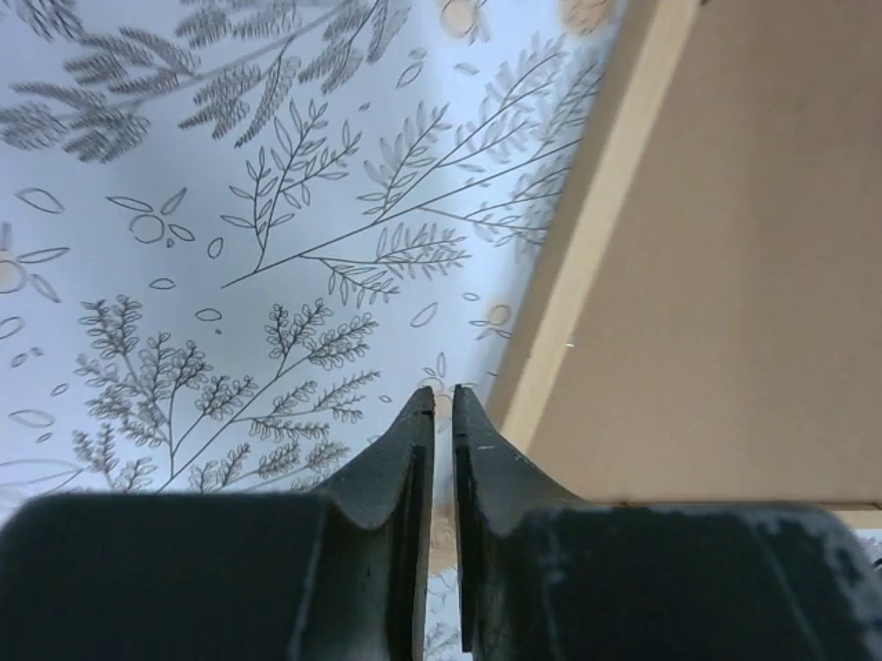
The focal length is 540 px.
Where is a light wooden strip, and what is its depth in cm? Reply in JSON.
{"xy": [656, 26], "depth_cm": 17.2}
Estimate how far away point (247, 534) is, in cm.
3.3
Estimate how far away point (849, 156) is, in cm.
22.7
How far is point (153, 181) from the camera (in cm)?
14.3
